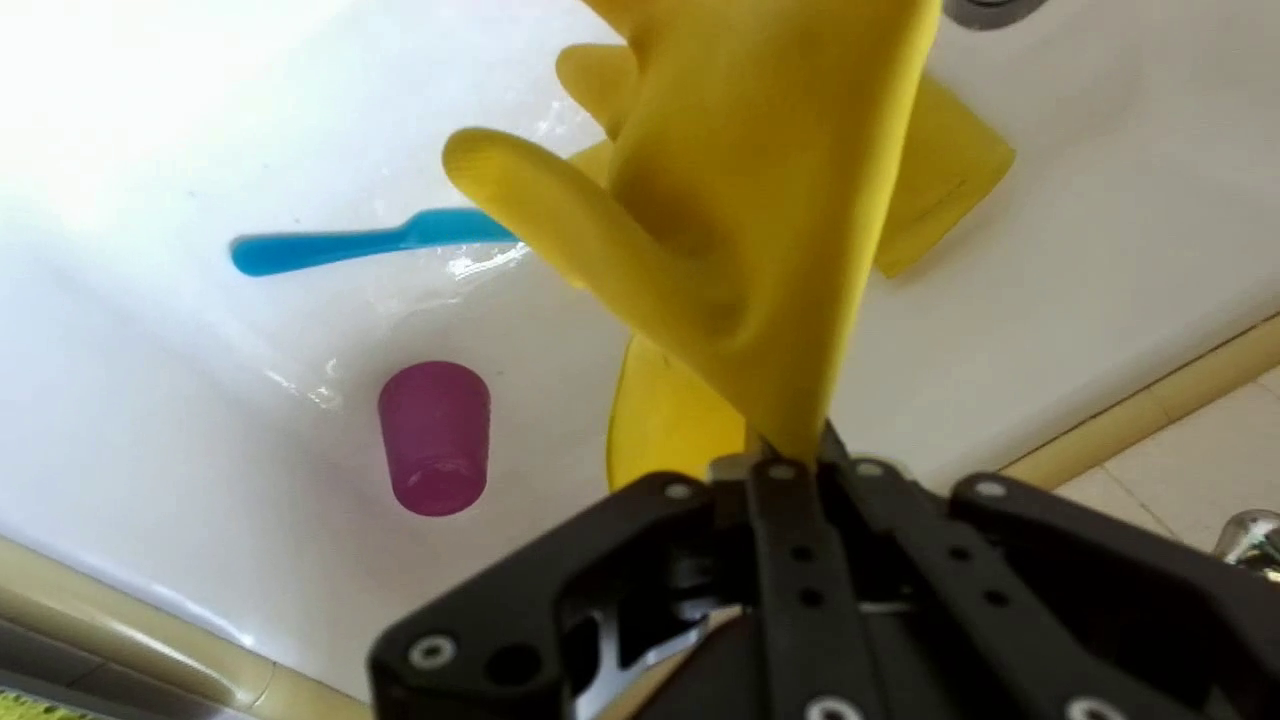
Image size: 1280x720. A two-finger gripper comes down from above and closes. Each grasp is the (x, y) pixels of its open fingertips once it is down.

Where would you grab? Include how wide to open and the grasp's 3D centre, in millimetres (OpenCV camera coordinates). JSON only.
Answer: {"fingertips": [[370, 455], [500, 439]], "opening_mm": 81, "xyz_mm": [-134, 54, 471]}

